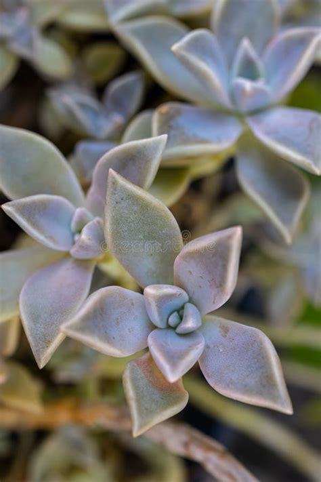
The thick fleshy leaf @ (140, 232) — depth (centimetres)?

25.5 centimetres

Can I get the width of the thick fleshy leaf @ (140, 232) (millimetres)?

21 millimetres

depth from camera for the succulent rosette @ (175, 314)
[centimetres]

25.6 centimetres

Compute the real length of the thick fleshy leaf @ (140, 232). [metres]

0.037 metres

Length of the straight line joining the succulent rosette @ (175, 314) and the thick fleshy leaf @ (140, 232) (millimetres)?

27 millimetres

